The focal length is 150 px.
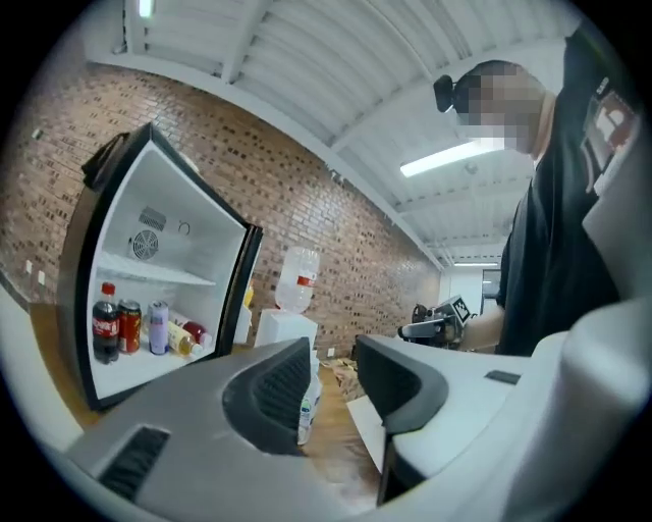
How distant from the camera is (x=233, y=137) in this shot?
1.036 m

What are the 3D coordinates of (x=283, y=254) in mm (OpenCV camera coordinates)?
(-407, -35, 1356)

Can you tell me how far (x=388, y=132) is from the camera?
4.710 ft

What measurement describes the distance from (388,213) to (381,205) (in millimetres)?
223

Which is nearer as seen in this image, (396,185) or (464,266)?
(396,185)

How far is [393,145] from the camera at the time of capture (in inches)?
62.68

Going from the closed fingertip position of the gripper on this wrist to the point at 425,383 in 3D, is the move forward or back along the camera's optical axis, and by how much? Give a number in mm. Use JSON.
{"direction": "back", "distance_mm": 63}

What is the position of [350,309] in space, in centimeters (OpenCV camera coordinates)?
(27.8, 64.6, 187.5)

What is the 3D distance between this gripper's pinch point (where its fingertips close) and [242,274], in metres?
0.466

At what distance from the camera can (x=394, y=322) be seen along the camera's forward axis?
2.581 meters

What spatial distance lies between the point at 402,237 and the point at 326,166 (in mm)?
1942

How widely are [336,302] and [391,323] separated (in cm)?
145.0

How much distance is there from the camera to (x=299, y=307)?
1.000 meters

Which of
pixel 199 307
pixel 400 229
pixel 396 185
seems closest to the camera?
pixel 199 307

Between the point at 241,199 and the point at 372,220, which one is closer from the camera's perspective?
the point at 241,199

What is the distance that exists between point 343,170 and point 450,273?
4.747 meters

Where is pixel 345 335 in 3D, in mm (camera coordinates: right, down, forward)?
(214, 982, 1817)

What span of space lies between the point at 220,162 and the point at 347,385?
2289mm

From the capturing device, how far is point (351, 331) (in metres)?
1.887

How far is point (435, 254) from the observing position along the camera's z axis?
3970 mm

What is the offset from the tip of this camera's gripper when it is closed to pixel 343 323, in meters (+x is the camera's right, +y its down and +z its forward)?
(0.175, 0.750, 1.687)

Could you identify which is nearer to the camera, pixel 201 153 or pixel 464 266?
pixel 201 153

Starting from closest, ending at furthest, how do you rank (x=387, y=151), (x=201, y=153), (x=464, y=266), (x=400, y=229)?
(x=201, y=153)
(x=387, y=151)
(x=400, y=229)
(x=464, y=266)

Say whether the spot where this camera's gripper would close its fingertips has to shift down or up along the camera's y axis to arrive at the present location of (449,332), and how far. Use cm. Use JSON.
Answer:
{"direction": "down", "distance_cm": 12.0}

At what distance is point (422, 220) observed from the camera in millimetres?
2931

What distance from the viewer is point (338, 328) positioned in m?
1.745

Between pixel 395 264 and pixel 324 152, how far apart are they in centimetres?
206.5
